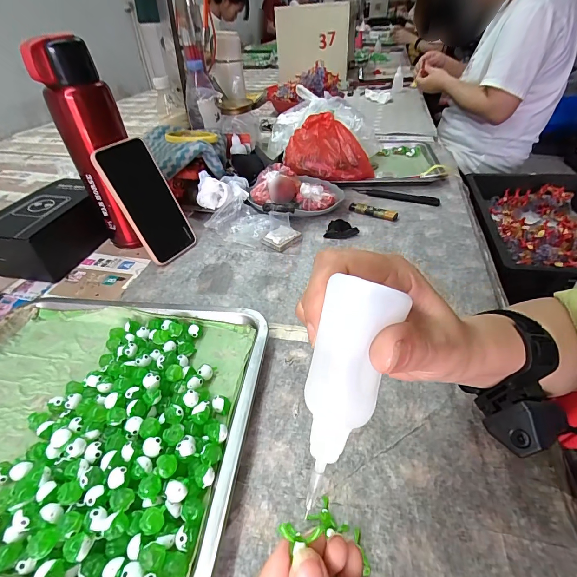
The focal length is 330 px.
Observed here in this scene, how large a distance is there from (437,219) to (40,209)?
58.7 cm

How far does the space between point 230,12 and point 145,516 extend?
8.416ft

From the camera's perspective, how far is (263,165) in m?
0.639

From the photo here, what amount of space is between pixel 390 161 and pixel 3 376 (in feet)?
2.387

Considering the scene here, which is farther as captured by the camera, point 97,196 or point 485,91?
point 485,91

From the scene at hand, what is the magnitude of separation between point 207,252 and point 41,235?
0.217 metres

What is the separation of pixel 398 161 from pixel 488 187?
0.354m

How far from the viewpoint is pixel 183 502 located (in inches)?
9.32

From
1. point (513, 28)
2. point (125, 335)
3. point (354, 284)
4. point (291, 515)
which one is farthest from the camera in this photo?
point (513, 28)

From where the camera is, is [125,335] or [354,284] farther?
[125,335]

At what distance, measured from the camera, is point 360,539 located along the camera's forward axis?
22.5 centimetres

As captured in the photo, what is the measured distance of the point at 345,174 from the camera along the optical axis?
60.0 cm

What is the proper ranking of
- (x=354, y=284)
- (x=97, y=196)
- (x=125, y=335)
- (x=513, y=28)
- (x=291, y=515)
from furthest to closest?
(x=513, y=28)
(x=97, y=196)
(x=125, y=335)
(x=291, y=515)
(x=354, y=284)

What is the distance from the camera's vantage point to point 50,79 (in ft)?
1.199

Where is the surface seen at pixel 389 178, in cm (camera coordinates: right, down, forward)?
(18.6, -20.4, 61.1)

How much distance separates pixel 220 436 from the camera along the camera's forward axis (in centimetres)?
26.5

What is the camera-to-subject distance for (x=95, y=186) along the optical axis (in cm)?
44.8

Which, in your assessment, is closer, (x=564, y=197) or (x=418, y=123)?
(x=564, y=197)

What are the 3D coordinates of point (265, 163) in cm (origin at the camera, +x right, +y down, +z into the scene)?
(-4.4, -24.5, 64.9)

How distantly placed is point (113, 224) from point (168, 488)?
0.387 m

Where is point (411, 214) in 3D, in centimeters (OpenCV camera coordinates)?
(20.1, -12.1, 53.8)

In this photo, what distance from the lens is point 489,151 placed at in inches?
39.61

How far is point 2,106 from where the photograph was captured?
162.4 cm
